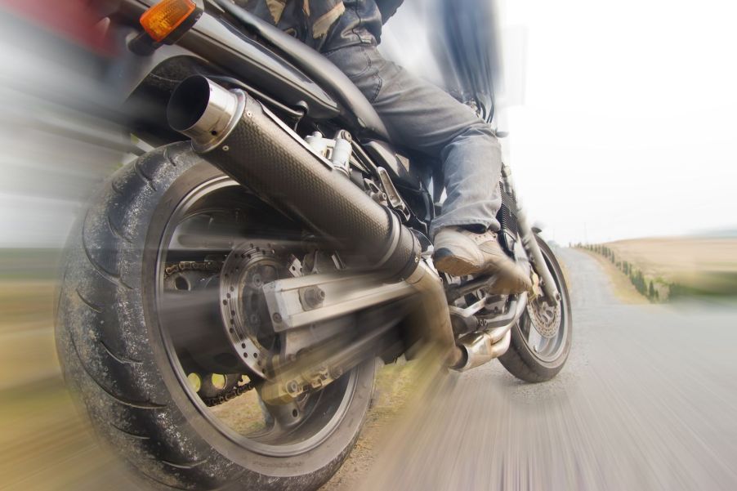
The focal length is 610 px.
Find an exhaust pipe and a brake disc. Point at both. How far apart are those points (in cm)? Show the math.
Exhaust pipe: at (304, 188), depth: about 96.2 cm
Brake disc: at (249, 302), depth: about 112.8 cm
Difference in the image plane: about 22.9 cm
Depth difference = 112.8 - 96.2 = 16.6 cm
Straight-line distance = sqrt(difference in the image plane^2 + depth difference^2) = sqrt(22.9^2 + 16.6^2) = 28.3 cm
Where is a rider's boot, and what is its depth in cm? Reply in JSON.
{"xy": [479, 259], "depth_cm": 127.9}
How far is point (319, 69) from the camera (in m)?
1.195
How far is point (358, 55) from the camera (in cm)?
130.0
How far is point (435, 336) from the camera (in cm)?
133.8
